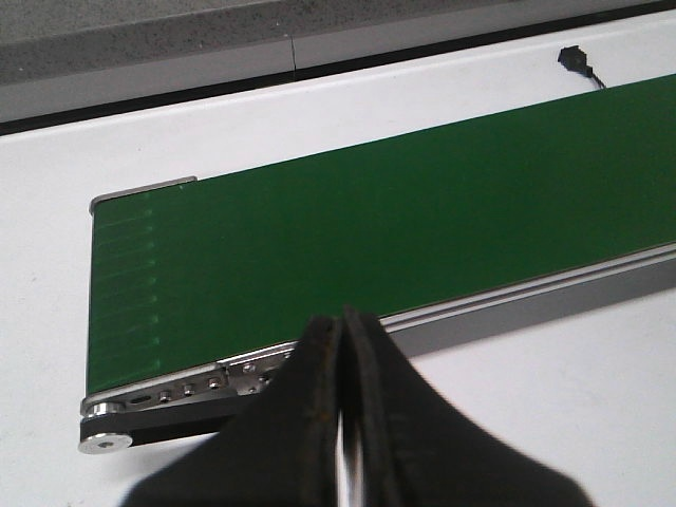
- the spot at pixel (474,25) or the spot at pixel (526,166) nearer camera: the spot at pixel (526,166)
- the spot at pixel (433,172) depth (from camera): 382 millimeters
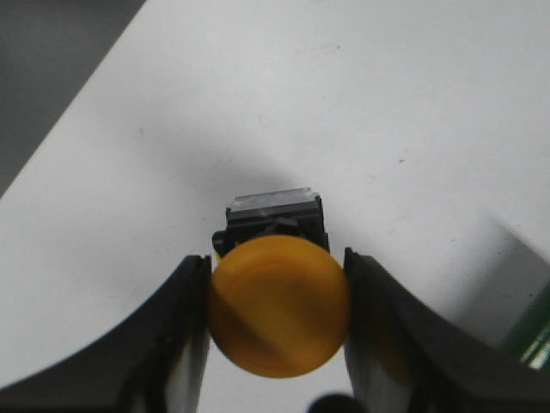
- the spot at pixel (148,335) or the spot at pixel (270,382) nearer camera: the spot at pixel (148,335)
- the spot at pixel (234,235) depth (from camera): 133 millimeters
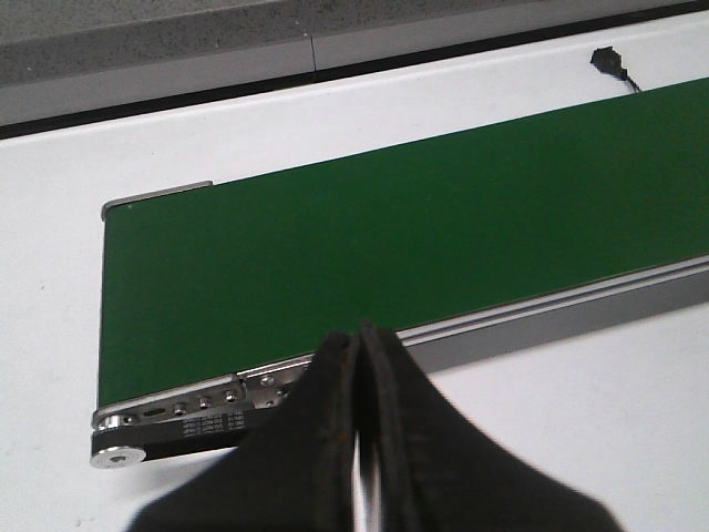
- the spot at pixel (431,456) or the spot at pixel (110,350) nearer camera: the spot at pixel (431,456)
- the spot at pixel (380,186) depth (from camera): 384 millimeters
